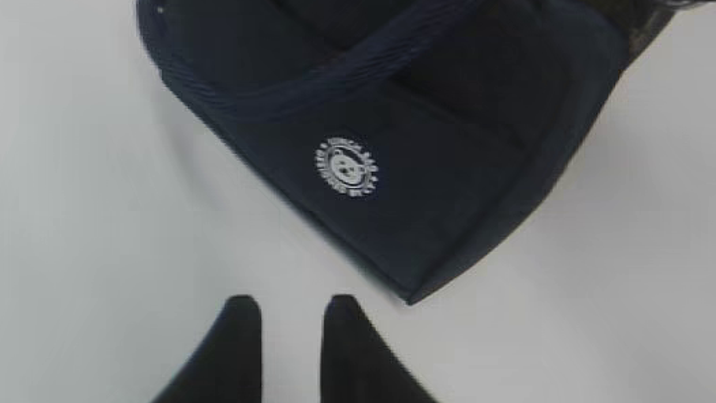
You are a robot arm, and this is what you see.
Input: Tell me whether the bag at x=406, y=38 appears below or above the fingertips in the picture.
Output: Above
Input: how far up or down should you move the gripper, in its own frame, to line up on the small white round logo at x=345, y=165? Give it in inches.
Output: Down: 1.5 in
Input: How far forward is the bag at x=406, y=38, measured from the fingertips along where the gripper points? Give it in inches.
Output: 5.7 in
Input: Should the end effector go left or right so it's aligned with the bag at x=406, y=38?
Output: Right
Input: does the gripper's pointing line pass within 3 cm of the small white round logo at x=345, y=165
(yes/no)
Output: No
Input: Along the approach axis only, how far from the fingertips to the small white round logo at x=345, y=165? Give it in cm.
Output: 18.9 cm
